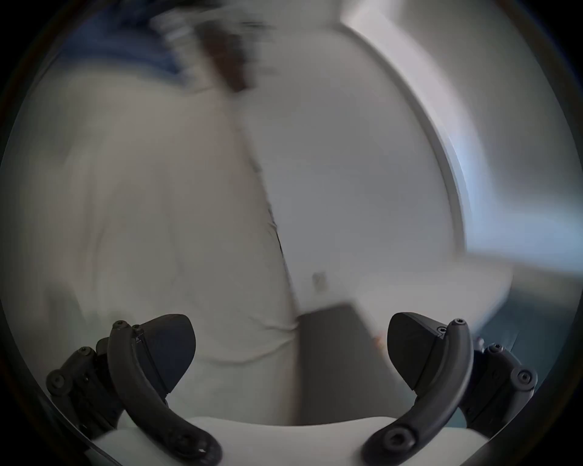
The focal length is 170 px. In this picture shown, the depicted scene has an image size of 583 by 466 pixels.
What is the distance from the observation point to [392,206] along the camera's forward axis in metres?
1.41

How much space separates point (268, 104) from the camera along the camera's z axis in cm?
143.3

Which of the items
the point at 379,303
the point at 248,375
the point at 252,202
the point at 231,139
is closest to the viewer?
the point at 248,375

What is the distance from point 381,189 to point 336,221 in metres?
0.54

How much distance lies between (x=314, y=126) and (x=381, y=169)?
751mm

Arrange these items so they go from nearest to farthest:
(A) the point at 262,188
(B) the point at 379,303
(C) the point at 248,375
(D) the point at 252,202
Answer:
1. (C) the point at 248,375
2. (D) the point at 252,202
3. (A) the point at 262,188
4. (B) the point at 379,303

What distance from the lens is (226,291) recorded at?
1.299 ft

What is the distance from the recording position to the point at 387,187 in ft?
4.63

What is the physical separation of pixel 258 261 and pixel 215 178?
42.1 centimetres

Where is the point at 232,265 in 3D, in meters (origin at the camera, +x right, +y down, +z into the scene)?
(-0.167, 0.092, 0.460)

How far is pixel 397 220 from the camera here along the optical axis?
1.41m

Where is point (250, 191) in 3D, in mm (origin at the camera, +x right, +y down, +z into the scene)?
(-210, -211, 838)

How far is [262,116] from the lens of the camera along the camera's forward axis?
4.710 feet

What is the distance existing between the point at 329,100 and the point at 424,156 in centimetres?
119.8

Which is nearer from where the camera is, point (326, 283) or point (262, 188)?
point (262, 188)

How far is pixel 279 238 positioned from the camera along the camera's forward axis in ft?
4.72

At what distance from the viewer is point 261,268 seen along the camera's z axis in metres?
0.79

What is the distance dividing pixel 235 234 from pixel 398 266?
1496mm

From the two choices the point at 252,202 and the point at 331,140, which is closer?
the point at 252,202

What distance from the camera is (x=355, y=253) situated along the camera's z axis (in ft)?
4.65

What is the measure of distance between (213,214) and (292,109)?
1.58 metres

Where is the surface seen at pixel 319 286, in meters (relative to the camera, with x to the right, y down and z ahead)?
(0.243, 0.455, 1.424)
